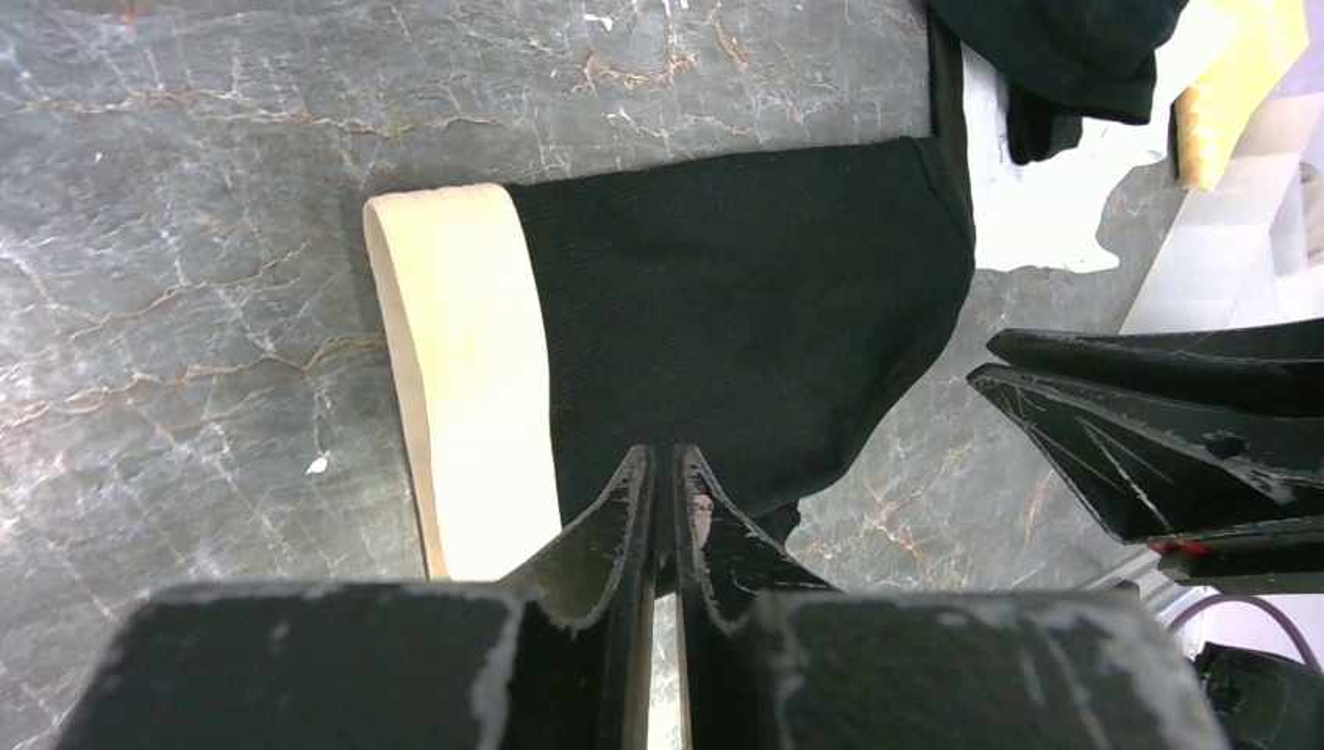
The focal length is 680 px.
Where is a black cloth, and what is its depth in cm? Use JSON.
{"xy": [751, 277], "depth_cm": 24.4}
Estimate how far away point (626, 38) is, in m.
0.21
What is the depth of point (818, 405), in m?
0.27
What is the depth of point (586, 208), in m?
0.20
